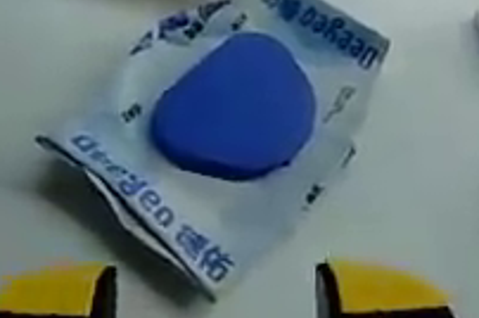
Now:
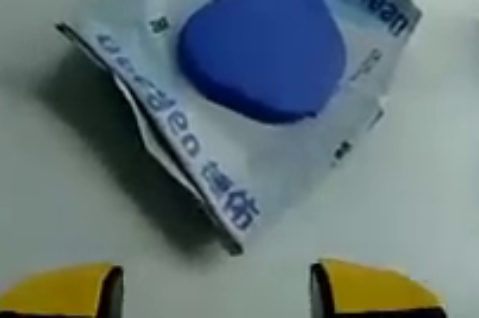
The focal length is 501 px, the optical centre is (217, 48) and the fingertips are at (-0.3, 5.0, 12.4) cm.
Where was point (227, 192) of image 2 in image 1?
[203, 250]
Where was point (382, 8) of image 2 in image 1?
[351, 44]
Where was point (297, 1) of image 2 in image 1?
[262, 58]
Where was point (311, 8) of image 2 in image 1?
[277, 61]
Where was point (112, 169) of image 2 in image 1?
[102, 240]
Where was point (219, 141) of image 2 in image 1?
[192, 206]
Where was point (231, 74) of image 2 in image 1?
[201, 144]
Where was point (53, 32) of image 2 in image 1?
[33, 143]
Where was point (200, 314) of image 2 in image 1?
out of view
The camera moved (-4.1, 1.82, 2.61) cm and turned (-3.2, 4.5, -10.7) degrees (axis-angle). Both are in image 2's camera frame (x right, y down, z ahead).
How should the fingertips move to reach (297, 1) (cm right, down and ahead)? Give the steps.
Same point in image 1: (262, 58)
Lens distortion: small
Corrected for the turn = (262, 58) rotated by (3.2, -4.5, 10.7) degrees = (223, 35)
Disparity in x = 223 - 297 = -74 px
Pixels from centre = 223 - 217 = 6 px
Depth = (focal length * move right - pixels from centre * move ahead) / disparity = (501 * (-4.1) - 6 * 2.61) / (-74) = (-2054.1 - 15.66) / (-74) = -2069.76 / (-74) = 28.0 cm
Right of the camera = (x - centre x) * depth / focal length = (297 - 217) * 28.0 / 501 = 4.5 cm
Down from the camera = (y - centre y) * depth / focal length = (1 - 48) * 28.0 / 501 = -2.6 cm
Offset = (right, down, depth) - fingertips = (4.5, -2.6, 28.0) - (-0.3, 5.0, 12.4) = (4.8, -7.6, 15.6) cm
Would the fingertips close on that exact spot? no
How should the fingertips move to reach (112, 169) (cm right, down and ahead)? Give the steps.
Same point in image 1: (102, 240)
Lens distortion: too large to triangulate
Depth ≈ 17.6 cm
Right of the camera ≈ -3.8 cm
Down from the camera ≈ 4.4 cm
Offset = (right, down, depth) - fingertips = (-3.8, 4.4, 17.6) - (-0.3, 5.0, 12.4) = (-3.5, -0.6, 5.2) cm
Would the fingertips close on that exact spot? no
